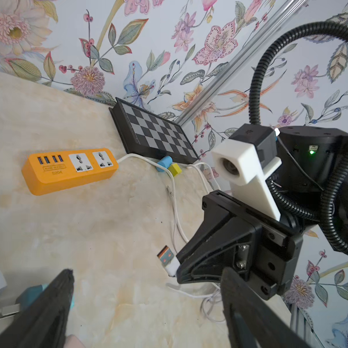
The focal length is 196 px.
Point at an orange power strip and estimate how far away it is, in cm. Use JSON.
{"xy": [69, 170], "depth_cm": 30.0}
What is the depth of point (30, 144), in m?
0.32
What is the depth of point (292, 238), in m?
0.17
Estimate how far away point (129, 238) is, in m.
0.34
